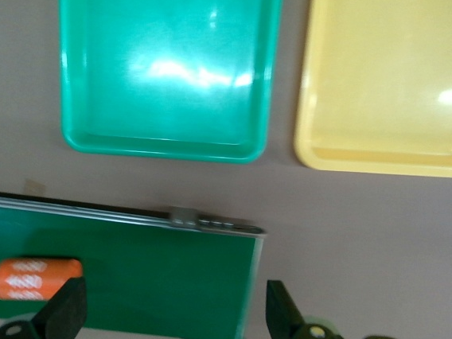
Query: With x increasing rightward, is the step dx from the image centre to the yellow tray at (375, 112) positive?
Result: yes
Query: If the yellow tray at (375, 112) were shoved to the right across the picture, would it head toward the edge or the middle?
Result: the edge
